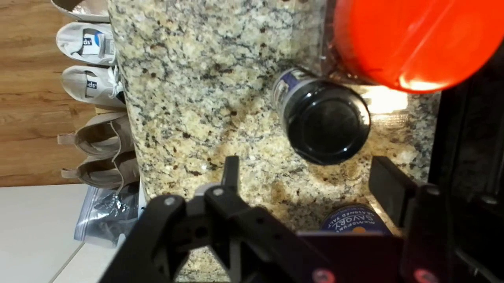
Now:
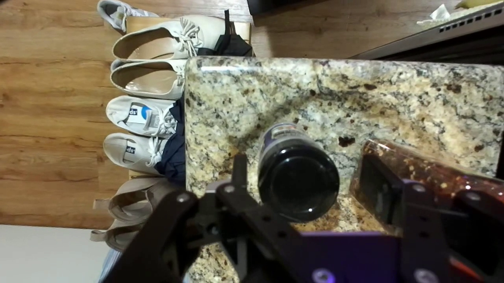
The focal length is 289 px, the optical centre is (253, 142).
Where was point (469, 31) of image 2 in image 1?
out of view
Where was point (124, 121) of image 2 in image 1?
[79, 52]
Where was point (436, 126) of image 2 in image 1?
out of view
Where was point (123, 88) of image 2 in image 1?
[69, 11]
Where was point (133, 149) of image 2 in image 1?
[94, 84]
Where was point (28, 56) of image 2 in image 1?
out of view
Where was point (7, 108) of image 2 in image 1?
out of view
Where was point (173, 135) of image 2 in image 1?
hidden
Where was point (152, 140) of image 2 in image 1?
[111, 69]
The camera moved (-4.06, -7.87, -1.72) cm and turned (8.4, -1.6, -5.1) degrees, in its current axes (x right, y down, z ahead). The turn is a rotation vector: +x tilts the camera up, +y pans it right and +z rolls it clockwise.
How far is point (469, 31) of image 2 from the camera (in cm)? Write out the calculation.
Match in image 1: out of view, so can't triangulate
Depth ≈ 30.8 cm
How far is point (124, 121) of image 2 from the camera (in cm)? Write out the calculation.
Match in image 1: (79, 52)
Lens distortion: small
With the camera's turn undone = (79, 52) rotated by (-8.4, 1.6, 5.1) degrees = (102, 84)
Shift in y = 84 - 121 = -37 px
Pixels from centre = 84 - 142 = -58 px
Depth = (focal length · move down - pixels from centre · move ahead) / shift = (289 · (-7.87) - (-58) · (-1.72)) / (-37) = (-2274.43 - 99.76) / (-37) = -2374.19 / (-37) = 64.2 cm
